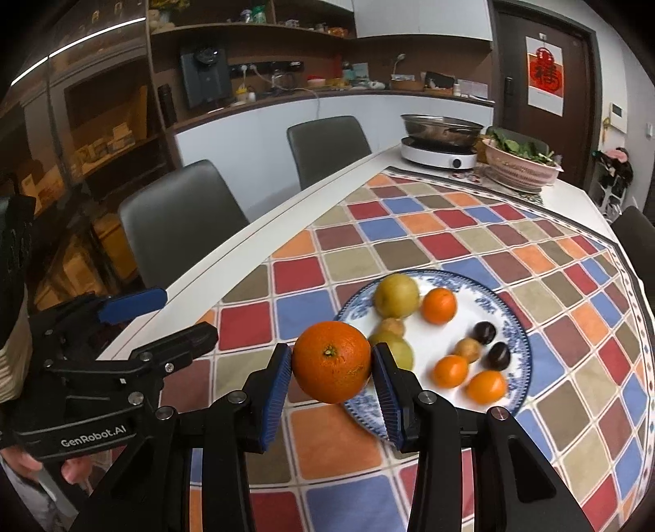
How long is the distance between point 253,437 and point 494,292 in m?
0.30

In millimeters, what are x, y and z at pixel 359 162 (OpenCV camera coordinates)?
(87, -373, 722)

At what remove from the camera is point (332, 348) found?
10.9 centimetres

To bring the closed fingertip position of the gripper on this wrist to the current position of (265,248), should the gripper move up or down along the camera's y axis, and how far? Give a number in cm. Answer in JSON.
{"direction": "up", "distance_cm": 9.2}

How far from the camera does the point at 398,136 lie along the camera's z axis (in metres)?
1.67

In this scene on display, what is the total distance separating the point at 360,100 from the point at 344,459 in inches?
72.79

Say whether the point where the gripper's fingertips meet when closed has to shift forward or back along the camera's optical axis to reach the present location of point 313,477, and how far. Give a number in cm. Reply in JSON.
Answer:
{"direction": "forward", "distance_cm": 3.0}

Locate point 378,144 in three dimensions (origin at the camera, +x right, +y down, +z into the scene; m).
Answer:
(0.369, -1.078, 1.746)

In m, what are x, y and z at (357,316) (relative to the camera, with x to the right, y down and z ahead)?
(0.028, 0.037, 0.270)

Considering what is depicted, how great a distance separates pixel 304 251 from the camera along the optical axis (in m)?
0.39

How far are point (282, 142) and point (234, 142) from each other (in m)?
0.27

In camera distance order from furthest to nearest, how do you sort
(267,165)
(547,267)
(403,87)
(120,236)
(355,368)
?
(403,87) > (267,165) > (120,236) > (547,267) > (355,368)

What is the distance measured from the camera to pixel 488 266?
12.67 inches

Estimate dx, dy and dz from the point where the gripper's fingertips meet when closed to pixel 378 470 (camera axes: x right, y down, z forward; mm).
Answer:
(37, 115, 30)

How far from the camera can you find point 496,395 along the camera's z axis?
16.7cm

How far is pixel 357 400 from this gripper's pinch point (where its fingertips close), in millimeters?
98

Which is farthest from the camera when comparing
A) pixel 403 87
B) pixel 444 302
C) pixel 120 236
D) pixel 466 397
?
pixel 403 87

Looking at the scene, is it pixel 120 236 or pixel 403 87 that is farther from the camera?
pixel 403 87

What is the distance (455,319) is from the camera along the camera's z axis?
25.8cm

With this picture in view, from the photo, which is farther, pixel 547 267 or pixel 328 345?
pixel 547 267

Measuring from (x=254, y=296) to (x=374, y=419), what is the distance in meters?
0.22

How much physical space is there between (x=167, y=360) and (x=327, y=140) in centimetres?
88.9

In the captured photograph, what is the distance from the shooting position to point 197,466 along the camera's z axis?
162mm

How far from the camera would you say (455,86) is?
4.265 ft

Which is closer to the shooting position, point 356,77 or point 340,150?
point 340,150

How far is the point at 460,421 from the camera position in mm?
68

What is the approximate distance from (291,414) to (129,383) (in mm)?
160
